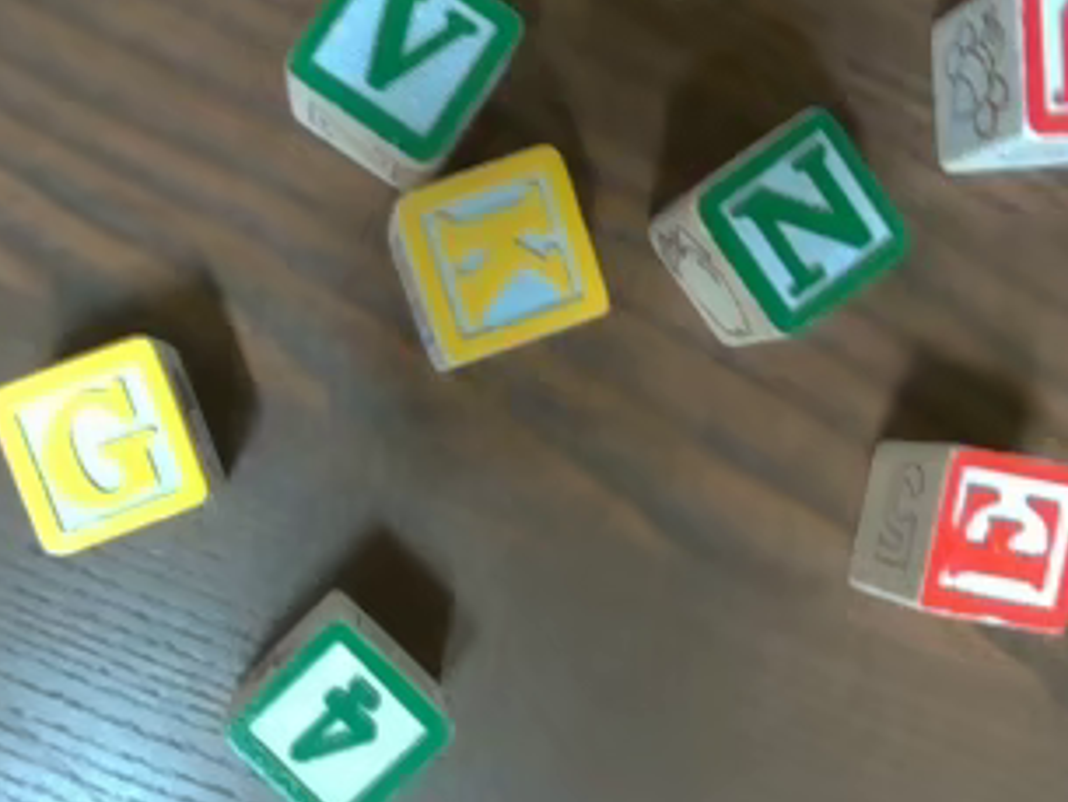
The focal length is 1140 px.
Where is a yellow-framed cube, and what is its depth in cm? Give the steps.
Location: (99, 422)
Edges: (14, 480), (196, 408)
Size in the image = √((196 − 14)² + (480 − 408)²) = 196 px
Physical size ≈ 3.3 cm
Depth = focal length × physical size / size in the image = 1140 × 3.3 / 196 = 19.2 cm
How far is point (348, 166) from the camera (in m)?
0.22
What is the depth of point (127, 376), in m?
0.19
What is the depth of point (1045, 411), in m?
0.23
